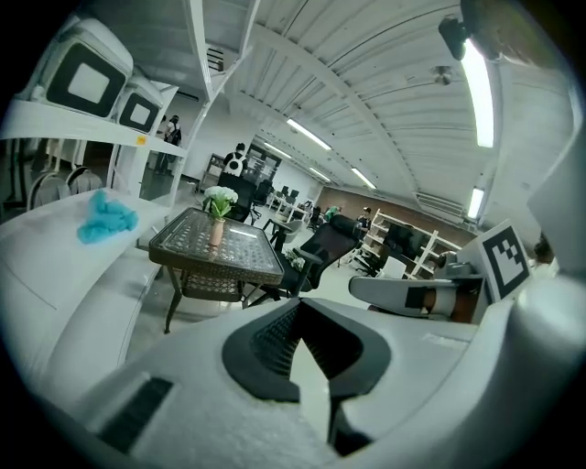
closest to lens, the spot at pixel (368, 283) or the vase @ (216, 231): the spot at pixel (368, 283)
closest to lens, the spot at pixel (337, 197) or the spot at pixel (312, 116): the spot at pixel (312, 116)
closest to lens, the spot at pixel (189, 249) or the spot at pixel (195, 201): the spot at pixel (189, 249)
